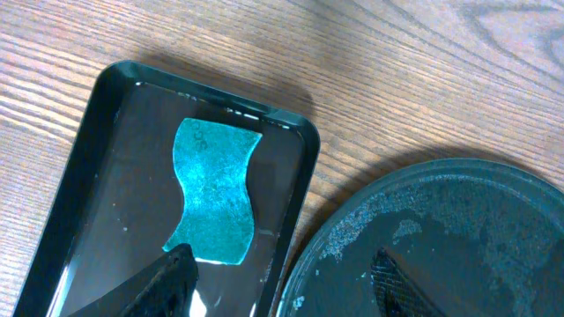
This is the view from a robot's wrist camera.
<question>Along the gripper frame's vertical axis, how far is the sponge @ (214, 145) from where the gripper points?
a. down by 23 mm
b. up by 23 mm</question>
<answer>a</answer>
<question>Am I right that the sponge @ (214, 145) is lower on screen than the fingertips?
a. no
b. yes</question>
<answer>a</answer>
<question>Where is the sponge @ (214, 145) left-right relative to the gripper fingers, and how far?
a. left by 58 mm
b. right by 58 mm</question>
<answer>a</answer>
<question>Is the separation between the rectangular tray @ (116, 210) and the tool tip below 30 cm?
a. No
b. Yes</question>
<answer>b</answer>
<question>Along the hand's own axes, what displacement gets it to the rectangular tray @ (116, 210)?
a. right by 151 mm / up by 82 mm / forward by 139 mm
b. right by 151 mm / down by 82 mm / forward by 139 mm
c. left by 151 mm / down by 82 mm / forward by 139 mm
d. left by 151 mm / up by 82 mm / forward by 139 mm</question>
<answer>c</answer>
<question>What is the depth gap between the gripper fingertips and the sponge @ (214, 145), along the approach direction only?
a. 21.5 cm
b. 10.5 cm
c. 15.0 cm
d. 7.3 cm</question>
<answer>c</answer>
